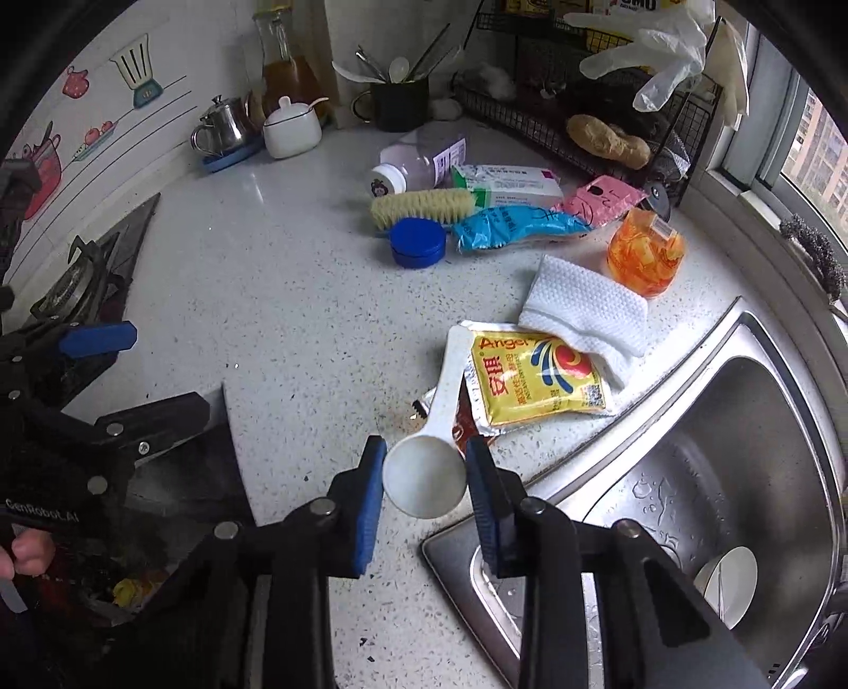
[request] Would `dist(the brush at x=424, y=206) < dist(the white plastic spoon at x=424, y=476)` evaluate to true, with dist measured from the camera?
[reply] no
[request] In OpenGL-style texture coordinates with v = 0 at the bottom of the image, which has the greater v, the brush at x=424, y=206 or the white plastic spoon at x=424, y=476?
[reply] the brush
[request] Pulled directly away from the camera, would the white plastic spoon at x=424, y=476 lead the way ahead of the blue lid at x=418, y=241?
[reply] no
